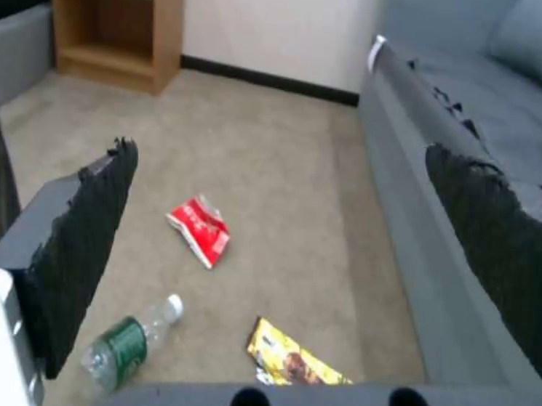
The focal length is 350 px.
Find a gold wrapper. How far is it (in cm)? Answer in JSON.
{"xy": [290, 360], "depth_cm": 58.7}
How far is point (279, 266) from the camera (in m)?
0.778
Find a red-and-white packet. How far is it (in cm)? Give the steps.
Location: (199, 240)
Opposite edges: (183, 203), (222, 253)
Span in the image = sqrt((222 - 183)^2 + (253 - 203)^2) = 63 px
True span ≈ 15.1 cm
Distance from the camera = focal length * true span / span in the image = 350 * 15.1 / 63 = 83.9 cm
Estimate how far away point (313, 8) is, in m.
1.514
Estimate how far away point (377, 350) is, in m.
0.653
